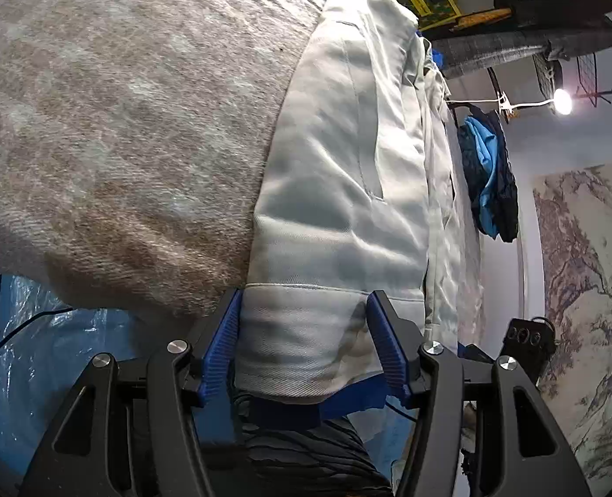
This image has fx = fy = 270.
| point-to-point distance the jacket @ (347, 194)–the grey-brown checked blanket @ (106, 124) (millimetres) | 115 |
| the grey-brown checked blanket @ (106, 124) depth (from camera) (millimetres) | 81 |
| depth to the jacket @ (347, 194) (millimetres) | 126 |
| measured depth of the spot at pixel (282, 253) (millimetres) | 109 |
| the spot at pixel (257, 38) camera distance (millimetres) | 137 |
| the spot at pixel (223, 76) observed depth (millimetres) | 121 |
